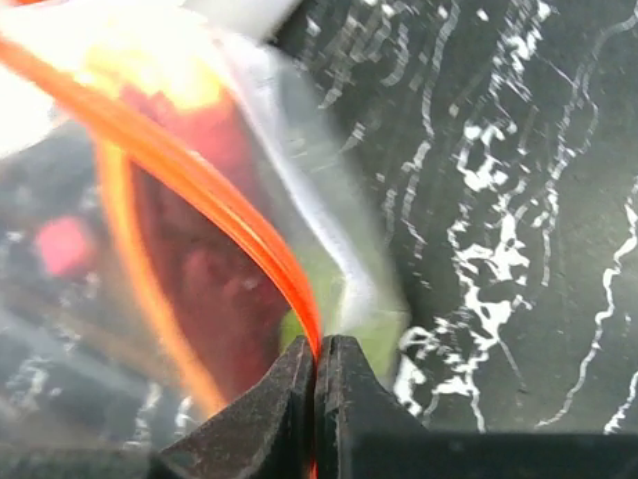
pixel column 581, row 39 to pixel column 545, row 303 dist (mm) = 154
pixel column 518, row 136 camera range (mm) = 358
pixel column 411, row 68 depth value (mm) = 397
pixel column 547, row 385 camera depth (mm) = 334
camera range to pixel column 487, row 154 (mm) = 366
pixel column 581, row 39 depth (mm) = 345
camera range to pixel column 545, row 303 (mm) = 339
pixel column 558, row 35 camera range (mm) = 352
